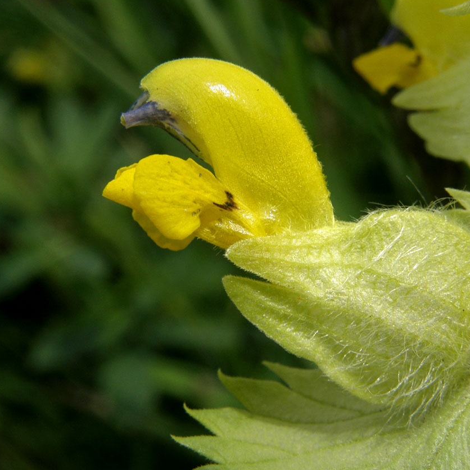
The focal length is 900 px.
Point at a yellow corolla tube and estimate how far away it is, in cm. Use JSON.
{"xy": [234, 155], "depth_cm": 4.9}
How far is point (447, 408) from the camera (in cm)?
4.8
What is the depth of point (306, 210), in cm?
5.0
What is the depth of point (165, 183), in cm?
4.6
